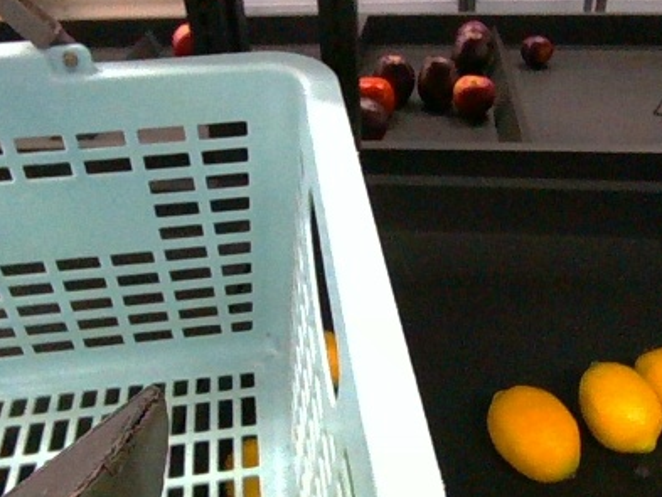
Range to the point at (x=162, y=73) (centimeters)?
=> Roughly 33 centimeters.
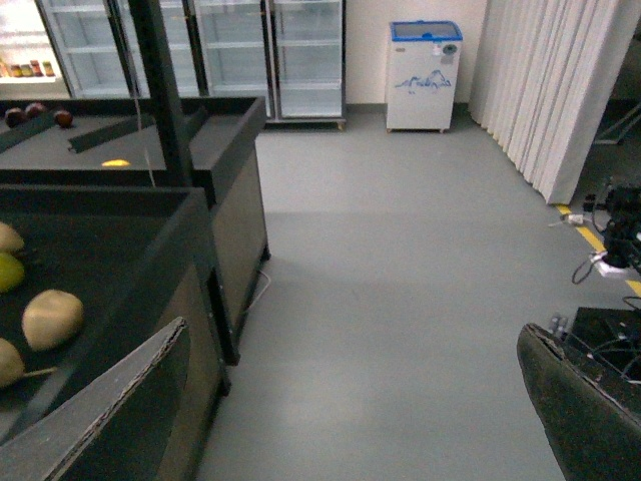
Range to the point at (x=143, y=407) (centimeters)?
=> Roughly 8 centimeters.
